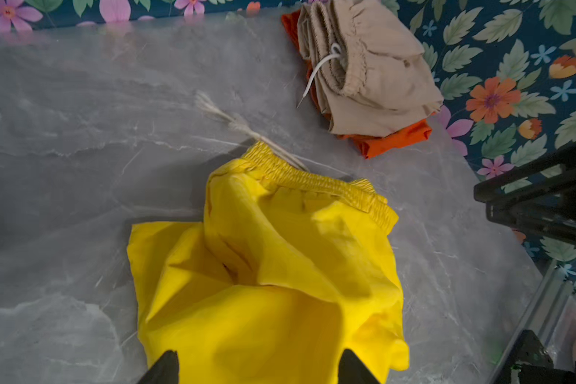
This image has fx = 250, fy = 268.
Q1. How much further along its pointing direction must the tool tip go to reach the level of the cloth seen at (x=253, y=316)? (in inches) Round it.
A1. 3

